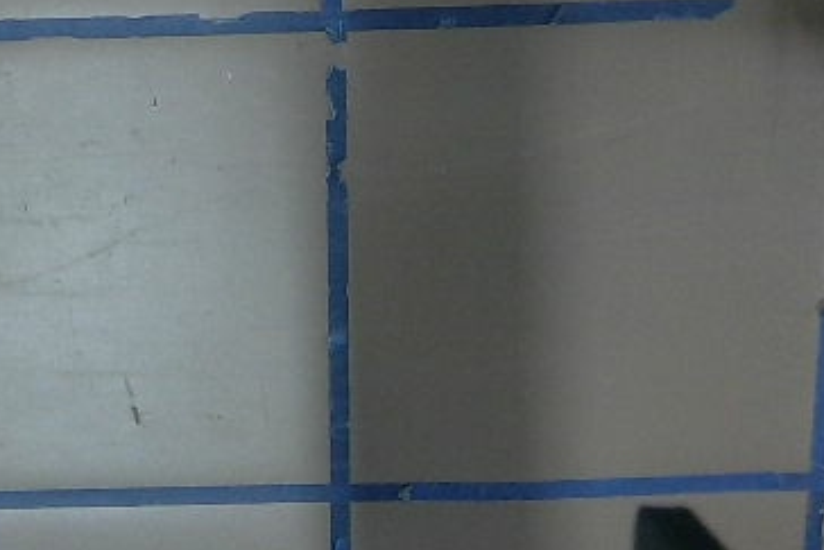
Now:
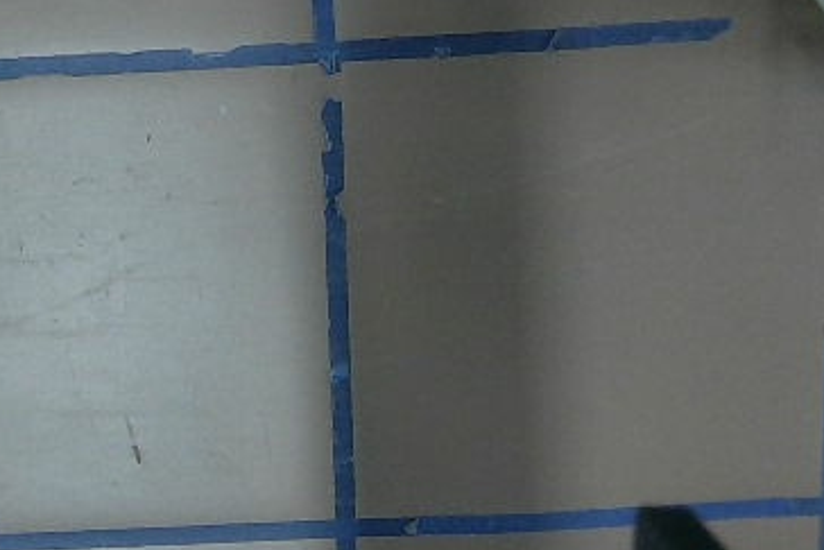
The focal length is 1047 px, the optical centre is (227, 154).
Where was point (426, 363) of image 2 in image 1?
[424, 331]
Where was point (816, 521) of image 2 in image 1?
[803, 496]
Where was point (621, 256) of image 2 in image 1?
[619, 230]
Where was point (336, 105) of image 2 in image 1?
[340, 73]
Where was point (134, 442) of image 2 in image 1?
[134, 403]
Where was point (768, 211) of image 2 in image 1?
[766, 189]
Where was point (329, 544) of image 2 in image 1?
[323, 507]
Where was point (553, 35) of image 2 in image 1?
[558, 9]
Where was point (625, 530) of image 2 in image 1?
[618, 503]
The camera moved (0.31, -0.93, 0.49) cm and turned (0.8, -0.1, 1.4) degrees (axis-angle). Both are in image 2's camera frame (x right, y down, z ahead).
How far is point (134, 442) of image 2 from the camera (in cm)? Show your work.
Match in image 1: (134, 403)
Lens distortion: small
Corrected for the turn = (134, 403) rotated by (-0.8, 0.1, -1.4) degrees = (142, 421)
Disparity in y = 421 - 442 = -21 px
Pixels from centre = 421 - 154 = 267 px
Depth = (focal length · move down - pixels from centre · move ahead) / disparity = (1047 · (-0.93) - 267 · 0.49) / (-21) = (-973.71 - 130.83) / (-21) = -1104.54 / (-21) = 52.6 cm
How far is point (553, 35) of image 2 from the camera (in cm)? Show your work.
Match in image 1: (558, 9)
Lens distortion: small
Corrected for the turn = (558, 9) rotated by (-0.8, 0.1, -1.4) degrees = (556, 16)
Disparity in y = 16 - 35 = -19 px
Pixels from centre = 16 - 154 = -138 px
Depth = (focal length · move down - pixels from centre · move ahead) / disparity = (1047 · (-0.93) - (-138) · 0.49) / (-19) = (-973.71 - (-67.62)) / (-19) = -906.09 / (-19) = 47.7 cm
